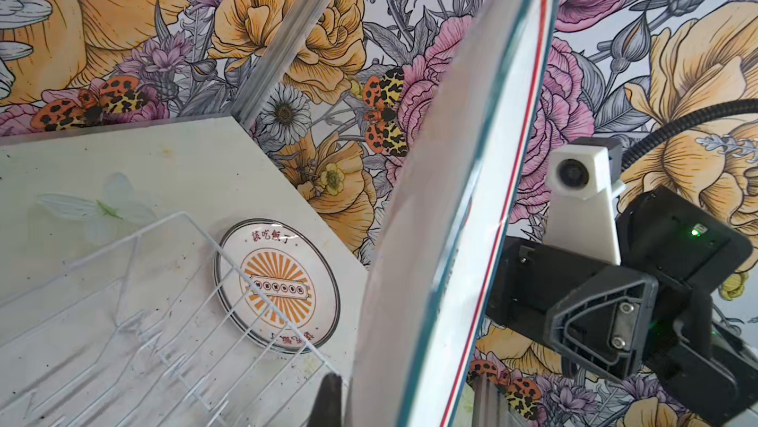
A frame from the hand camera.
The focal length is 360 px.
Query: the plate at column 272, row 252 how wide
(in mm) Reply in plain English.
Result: For the plate at column 272, row 252, the width is 198 mm.
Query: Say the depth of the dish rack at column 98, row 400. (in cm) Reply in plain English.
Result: Along the camera's viewing axis, the dish rack at column 98, row 400 is 31.7 cm out.
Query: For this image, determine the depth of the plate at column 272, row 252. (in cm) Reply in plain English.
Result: The distance from the camera to the plate at column 272, row 252 is 54.4 cm.
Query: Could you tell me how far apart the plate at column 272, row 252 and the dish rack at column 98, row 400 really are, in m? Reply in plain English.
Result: The distance of the plate at column 272, row 252 from the dish rack at column 98, row 400 is about 0.263 m.
